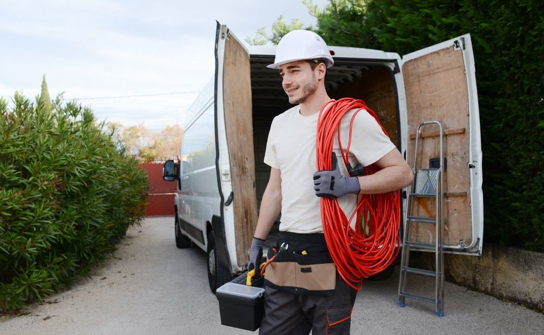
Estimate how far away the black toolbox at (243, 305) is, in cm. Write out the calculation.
Edges: (245, 272), (245, 330)
Real size ≈ 24.5 cm
Size in the image = 330 - 272 = 58 px
Focal length ≈ 440 px
Distance = focal length * real size / size in the image = 440 * 24.5 / 58 = 185.9 cm
